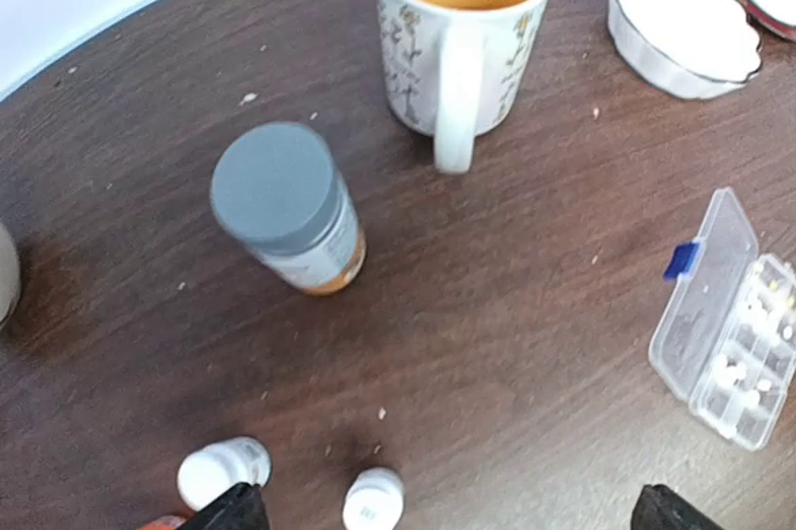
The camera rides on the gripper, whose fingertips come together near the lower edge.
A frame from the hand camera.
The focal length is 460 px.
* **the small white bowl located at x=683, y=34 from fingertips, gripper axes:** right 7.3 inches / up 5.6 inches / forward 11.5 inches
* **the white bottle located at x=224, y=464 left/right from fingers:** left 4.3 inches
* **the white bottle located at x=224, y=464 approach-axis distance ahead of gripper:** 2.9 inches
